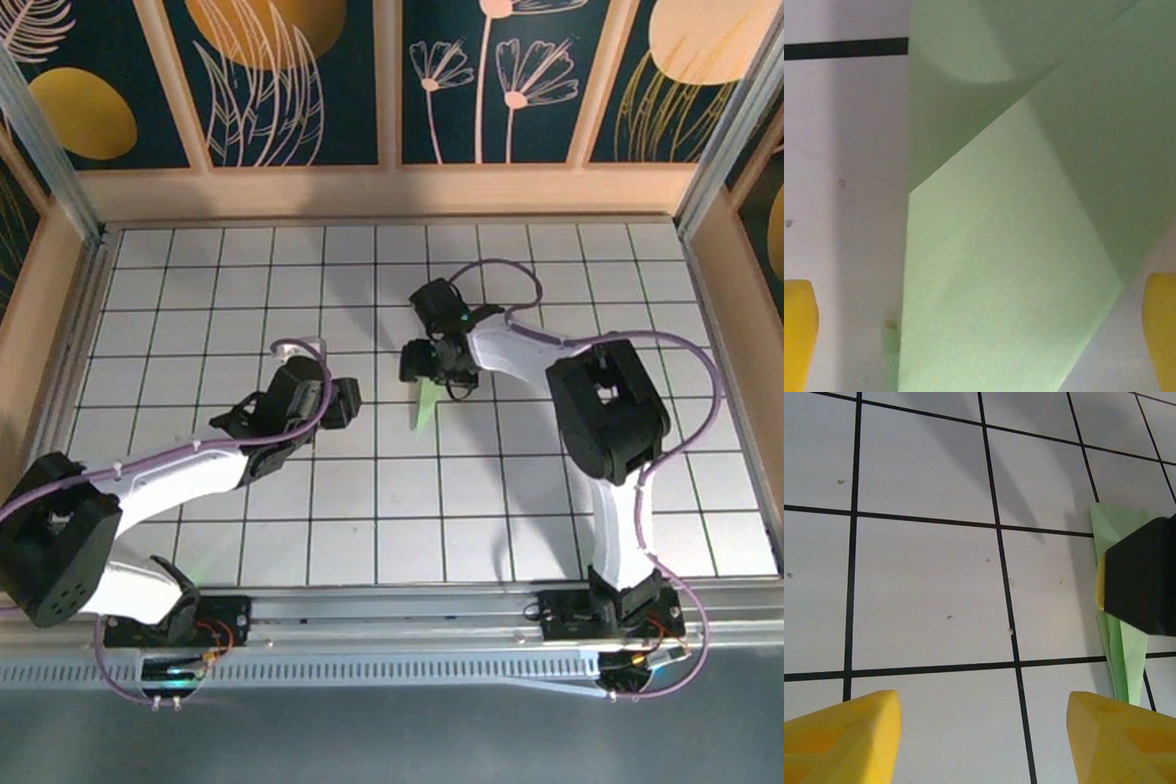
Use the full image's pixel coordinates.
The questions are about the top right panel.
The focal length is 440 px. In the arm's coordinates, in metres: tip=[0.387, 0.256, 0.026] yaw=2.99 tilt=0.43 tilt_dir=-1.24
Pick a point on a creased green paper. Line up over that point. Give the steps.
Creased green paper: at (1057, 180)
Spot straight below the gripper: (983, 286)
Error right in the image ~ 0.016 m
Error up in the image ~ 0.025 m
Image right, in the arm's axes = (cos(yaw), sin(yaw)) = (cos(2.99), sin(2.99)) = (-0.989, 0.151)
Image up, in the arm's axes = (-sin(yaw), cos(yaw)) = (-0.151, -0.989)
Move = error right * image right + error up * image up = 0.016 * (-0.989, 0.151) + 0.025 * (-0.151, -0.989) = (-0.020, -0.022) m
Target = tip + move = (0.387, 0.256) + (-0.020, -0.022) = (0.367, 0.234) m
Distance to move = sqrt((-0.020)**2 + (-0.022)**2) = 0.030 m
Lined up to begin with (within 0.02 m)? 0.030 >= 0.02, so no
